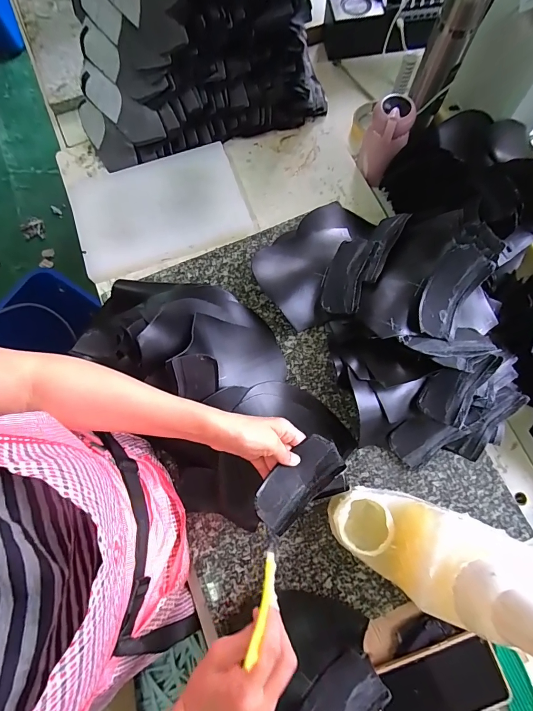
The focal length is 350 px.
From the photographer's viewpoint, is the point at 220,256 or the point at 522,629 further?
the point at 220,256

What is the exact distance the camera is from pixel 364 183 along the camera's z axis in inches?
26.52

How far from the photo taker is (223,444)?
16.23 inches

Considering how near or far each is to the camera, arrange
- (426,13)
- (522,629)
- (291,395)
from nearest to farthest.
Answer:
(522,629)
(291,395)
(426,13)

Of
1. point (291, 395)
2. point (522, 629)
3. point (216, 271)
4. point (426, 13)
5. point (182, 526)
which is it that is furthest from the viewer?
point (426, 13)

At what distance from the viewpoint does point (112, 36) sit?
602 millimetres

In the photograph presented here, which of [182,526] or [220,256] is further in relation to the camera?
[220,256]

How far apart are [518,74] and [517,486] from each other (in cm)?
70.0

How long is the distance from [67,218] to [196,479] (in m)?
1.593

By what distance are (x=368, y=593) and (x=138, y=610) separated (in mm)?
297

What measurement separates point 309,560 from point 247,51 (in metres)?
0.822

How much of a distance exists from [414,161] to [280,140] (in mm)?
264

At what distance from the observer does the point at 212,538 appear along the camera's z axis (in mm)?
497

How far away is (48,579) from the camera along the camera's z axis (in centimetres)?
20.3

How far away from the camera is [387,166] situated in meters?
0.635

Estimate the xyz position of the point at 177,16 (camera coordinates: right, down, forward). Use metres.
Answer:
(-0.130, -0.494, 0.516)

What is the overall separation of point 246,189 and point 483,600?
689 millimetres

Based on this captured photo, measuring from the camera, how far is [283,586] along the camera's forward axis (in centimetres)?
47.8

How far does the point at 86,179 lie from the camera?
671mm

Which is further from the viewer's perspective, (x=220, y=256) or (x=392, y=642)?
(x=220, y=256)

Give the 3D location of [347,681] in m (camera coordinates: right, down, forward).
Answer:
(0.099, 0.399, 0.433)

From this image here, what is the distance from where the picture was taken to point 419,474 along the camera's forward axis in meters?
0.515

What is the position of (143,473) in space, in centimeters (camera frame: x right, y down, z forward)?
(-15.0, 14.4, 43.1)
